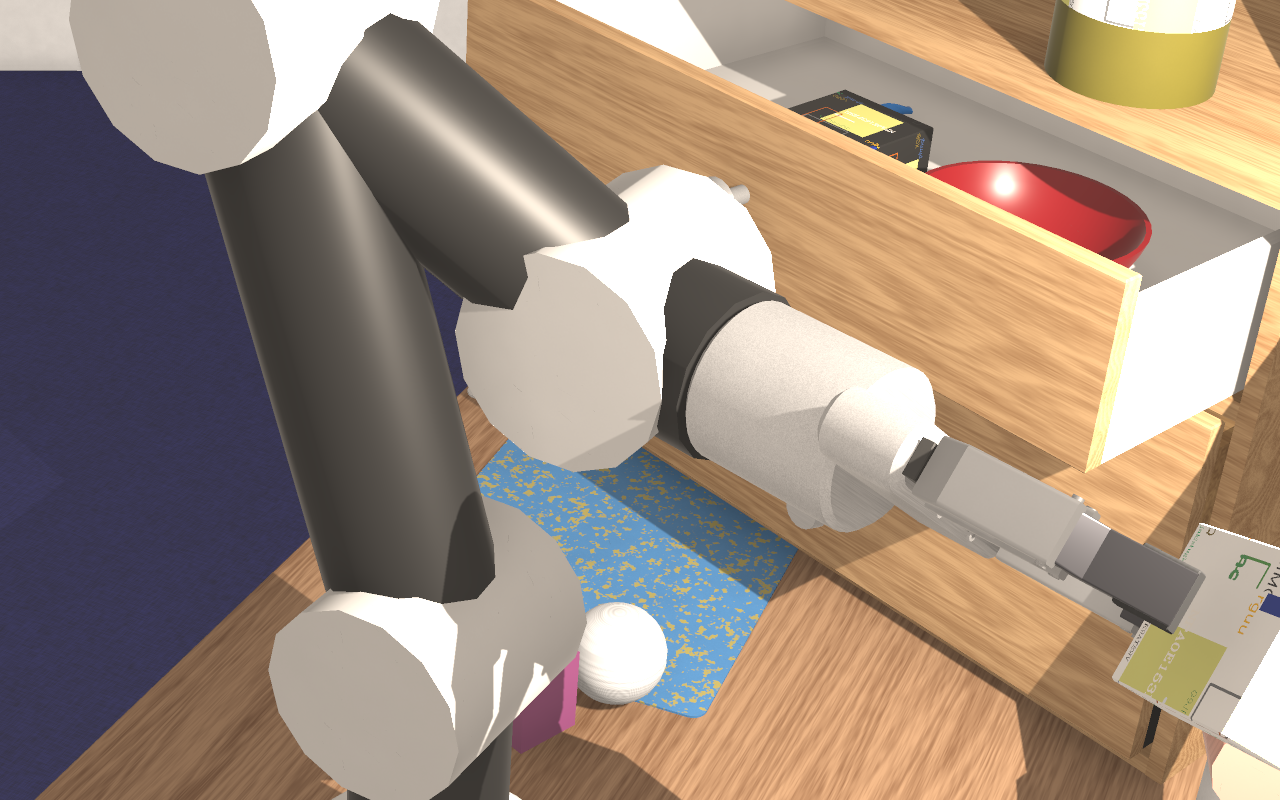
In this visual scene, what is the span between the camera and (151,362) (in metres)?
2.700

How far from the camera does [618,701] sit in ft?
3.715

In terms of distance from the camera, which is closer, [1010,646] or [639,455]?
[1010,646]

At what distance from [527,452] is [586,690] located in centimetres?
28.8

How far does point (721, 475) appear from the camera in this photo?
1.312 meters

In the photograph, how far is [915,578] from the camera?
47.47 inches

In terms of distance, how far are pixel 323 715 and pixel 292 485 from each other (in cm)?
160.3

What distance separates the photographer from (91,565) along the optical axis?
2.310 m

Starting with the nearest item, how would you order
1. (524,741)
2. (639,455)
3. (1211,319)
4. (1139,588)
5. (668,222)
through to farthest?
1. (1139,588)
2. (668,222)
3. (1211,319)
4. (524,741)
5. (639,455)

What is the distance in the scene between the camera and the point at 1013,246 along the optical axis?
932 mm

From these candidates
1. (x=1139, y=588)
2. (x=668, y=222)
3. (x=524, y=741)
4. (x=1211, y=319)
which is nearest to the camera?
(x=1139, y=588)

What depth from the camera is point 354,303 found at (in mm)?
827

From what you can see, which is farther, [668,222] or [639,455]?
[639,455]

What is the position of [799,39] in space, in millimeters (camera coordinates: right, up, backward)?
(107, 242, -1382)

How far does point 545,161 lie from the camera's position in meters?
0.840

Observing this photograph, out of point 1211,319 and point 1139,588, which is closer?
point 1139,588

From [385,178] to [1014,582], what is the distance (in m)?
0.491

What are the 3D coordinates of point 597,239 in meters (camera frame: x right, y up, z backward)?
(-0.017, 0.066, -0.845)

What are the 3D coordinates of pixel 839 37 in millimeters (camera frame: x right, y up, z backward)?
(135, 245, -1388)

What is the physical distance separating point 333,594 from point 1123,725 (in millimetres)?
468

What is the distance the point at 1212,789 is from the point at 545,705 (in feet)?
1.180

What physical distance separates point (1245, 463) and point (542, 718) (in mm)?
391

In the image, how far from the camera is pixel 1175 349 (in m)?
0.954
